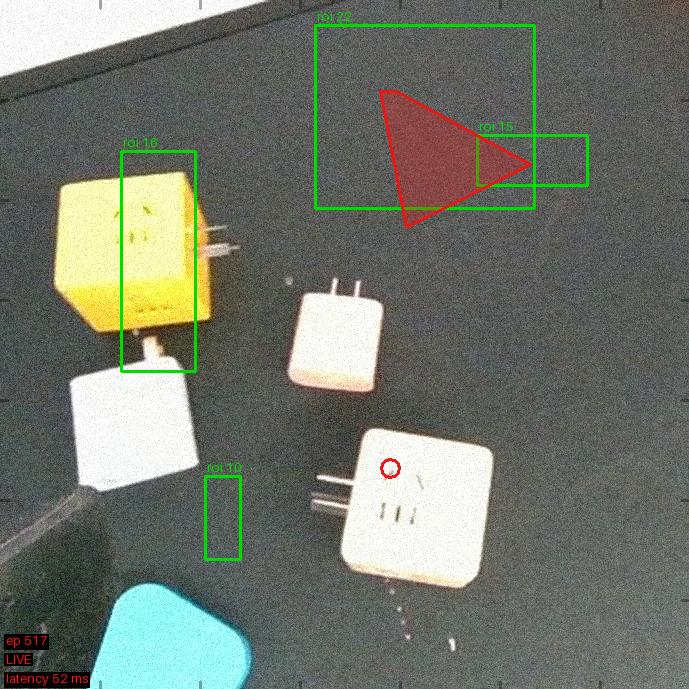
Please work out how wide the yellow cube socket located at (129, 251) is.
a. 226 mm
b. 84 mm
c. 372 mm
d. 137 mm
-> b
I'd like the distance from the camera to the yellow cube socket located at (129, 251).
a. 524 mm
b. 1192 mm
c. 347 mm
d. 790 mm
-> c
